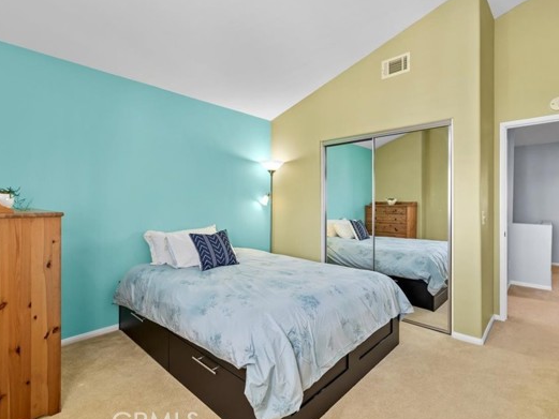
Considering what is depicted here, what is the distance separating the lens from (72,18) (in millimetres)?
2375

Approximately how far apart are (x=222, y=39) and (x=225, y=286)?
7.39 feet

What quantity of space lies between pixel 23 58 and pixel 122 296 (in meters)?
2.22

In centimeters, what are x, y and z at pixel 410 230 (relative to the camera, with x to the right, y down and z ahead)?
(149, 24, 342)

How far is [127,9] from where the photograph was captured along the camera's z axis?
93.4 inches

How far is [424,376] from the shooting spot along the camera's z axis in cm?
226

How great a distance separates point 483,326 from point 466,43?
2.65m

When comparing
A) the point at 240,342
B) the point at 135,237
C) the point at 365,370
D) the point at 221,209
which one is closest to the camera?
the point at 240,342

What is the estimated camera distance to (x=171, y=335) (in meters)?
2.32

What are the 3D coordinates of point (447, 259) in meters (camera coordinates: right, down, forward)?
(1.68, 0.50, 2.99)

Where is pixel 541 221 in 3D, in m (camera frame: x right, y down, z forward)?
(5.20, 0.23, 5.94)

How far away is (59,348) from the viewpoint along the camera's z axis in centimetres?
191

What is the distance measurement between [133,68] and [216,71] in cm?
81

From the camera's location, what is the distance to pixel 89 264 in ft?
9.71

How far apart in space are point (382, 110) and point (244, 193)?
2069 millimetres

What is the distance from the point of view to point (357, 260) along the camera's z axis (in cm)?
372

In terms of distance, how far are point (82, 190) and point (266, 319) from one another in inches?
89.6

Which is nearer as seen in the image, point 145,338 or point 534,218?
point 145,338

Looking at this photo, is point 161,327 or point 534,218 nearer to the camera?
point 161,327

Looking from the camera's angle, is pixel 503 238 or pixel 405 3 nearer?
pixel 405 3

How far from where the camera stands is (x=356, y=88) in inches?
142

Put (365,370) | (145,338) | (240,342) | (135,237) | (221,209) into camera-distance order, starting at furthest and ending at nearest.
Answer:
(221,209) → (135,237) → (145,338) → (365,370) → (240,342)

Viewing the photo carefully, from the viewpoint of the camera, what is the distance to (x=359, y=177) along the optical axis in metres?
3.67
